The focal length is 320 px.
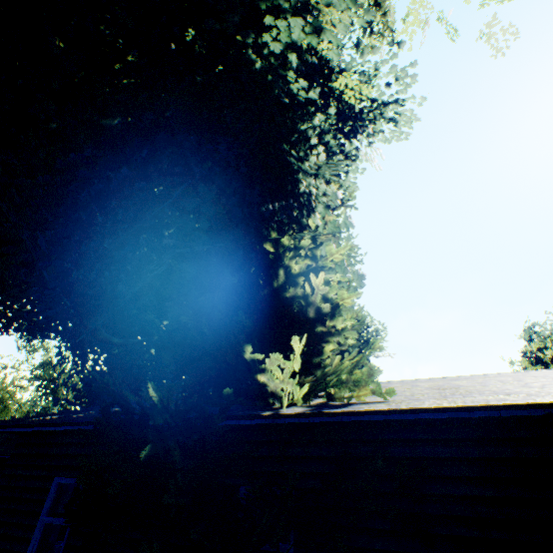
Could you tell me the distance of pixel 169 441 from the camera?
4.56 m

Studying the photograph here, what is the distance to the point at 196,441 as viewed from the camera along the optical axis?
534 cm

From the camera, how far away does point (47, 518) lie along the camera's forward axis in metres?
6.96

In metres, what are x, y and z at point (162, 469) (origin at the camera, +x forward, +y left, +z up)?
(5.33, 1.93, -3.25)

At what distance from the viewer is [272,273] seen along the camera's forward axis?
733 cm

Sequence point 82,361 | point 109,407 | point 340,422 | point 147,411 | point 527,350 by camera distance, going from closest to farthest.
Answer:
point 340,422, point 109,407, point 147,411, point 82,361, point 527,350

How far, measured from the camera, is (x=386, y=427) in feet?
17.5

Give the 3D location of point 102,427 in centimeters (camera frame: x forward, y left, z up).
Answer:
(558, 307, -267)

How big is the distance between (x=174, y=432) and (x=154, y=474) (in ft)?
3.82

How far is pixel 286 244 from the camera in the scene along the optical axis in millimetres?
6860

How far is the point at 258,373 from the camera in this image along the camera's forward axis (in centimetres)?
565

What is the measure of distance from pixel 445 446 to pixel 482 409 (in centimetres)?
136

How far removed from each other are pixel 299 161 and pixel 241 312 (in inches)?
164

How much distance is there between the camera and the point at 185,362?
23.9 ft

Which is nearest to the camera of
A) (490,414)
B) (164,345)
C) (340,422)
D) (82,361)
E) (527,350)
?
(490,414)

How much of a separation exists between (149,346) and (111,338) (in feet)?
12.8

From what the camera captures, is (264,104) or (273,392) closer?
(273,392)

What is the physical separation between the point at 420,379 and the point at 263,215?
7.02 meters

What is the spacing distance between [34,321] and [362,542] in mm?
15502

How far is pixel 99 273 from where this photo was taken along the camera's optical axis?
6.98 m

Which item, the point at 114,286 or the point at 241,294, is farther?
the point at 241,294

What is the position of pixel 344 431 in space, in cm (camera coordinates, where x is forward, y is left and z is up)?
(556, -119, -271)

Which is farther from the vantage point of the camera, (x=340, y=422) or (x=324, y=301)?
(x=324, y=301)
